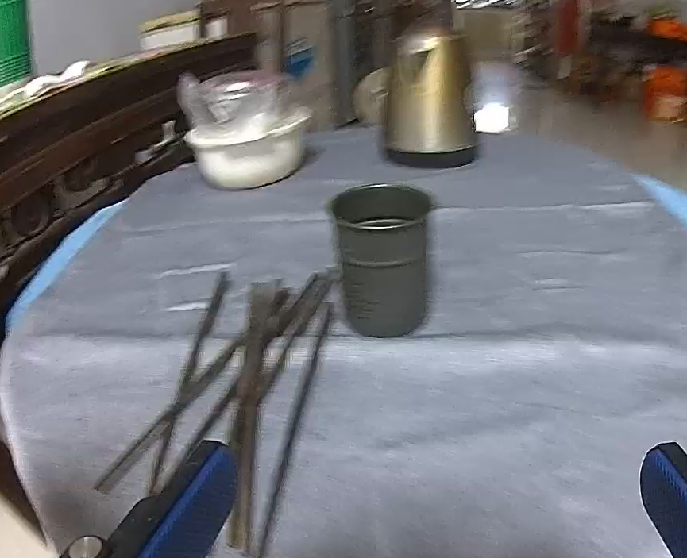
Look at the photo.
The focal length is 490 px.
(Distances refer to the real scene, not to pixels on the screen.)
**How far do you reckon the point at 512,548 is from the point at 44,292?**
53.6 centimetres

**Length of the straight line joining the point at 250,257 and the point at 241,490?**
28.2 centimetres

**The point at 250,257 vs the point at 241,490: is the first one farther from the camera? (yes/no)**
Yes

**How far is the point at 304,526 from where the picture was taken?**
25.0 centimetres

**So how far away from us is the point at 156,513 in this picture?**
8.2 centimetres

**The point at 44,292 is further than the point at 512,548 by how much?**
27.4 centimetres

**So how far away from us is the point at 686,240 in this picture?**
44.5 centimetres

